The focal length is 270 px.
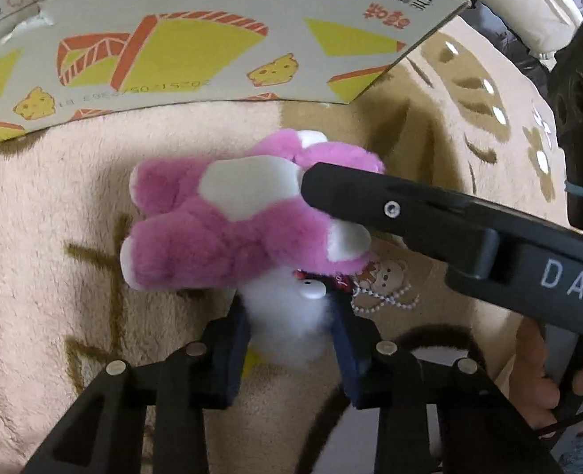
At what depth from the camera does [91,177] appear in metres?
0.11

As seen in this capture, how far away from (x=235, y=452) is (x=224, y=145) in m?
0.17

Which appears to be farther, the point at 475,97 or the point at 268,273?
the point at 475,97

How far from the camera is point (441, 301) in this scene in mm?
170

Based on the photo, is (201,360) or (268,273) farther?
(268,273)

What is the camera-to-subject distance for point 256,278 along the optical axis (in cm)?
10.1

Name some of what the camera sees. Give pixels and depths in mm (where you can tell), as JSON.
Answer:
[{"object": "pink plush bear", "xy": [223, 221], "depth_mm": 94}, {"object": "carpet", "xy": [29, 212]}]

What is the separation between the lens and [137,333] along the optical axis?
0.357 ft

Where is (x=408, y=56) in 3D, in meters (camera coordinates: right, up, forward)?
(0.110, 0.167, 0.196)

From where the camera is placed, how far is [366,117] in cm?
16.8

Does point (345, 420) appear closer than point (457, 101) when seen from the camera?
Yes

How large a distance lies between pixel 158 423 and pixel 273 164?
3.82 inches

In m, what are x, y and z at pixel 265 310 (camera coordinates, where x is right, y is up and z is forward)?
(-0.010, -0.029, 0.104)

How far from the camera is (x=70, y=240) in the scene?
10.3cm

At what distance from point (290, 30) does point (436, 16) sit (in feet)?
0.21

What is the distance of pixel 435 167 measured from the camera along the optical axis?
0.603ft

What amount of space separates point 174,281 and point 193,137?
0.260ft

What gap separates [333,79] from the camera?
0.13 m
